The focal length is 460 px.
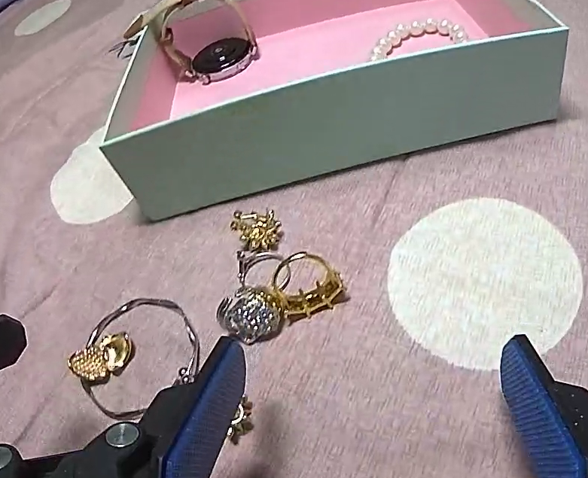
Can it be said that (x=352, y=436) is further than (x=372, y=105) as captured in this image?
No

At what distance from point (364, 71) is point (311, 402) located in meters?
0.117

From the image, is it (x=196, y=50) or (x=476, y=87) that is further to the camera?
(x=196, y=50)

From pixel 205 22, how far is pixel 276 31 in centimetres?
4.9

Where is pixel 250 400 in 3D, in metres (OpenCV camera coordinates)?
(-0.016, 0.054, 0.148)

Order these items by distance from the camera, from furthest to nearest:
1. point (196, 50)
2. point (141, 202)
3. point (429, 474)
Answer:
1. point (196, 50)
2. point (141, 202)
3. point (429, 474)

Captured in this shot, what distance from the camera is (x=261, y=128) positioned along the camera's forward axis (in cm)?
17.8

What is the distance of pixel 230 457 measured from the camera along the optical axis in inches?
5.41

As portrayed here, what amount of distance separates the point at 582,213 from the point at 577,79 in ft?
0.307

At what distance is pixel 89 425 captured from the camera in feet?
0.511

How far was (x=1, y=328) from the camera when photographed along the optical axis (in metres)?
0.116

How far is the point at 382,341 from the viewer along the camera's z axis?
5.80 inches

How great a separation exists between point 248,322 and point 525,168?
127 mm

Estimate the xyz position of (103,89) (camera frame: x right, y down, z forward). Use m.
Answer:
(-0.137, -0.102, 0.294)

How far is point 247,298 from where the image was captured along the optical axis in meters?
0.156

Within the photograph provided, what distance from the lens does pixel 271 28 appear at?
0.289 m

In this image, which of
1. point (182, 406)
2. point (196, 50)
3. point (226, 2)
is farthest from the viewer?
point (196, 50)

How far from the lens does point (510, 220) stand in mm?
161

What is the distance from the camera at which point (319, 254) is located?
0.176 meters

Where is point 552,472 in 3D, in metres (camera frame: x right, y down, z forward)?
(0.048, 0.047, 0.072)

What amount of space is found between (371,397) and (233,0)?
9.91 inches

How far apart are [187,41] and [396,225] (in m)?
0.205
